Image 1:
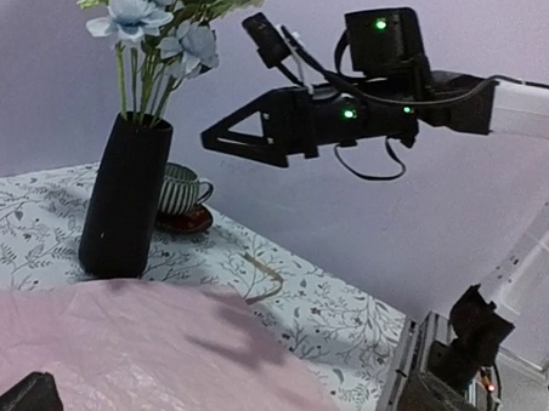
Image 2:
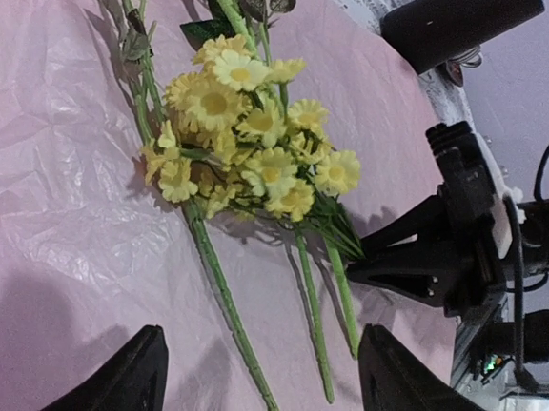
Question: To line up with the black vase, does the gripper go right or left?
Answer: right

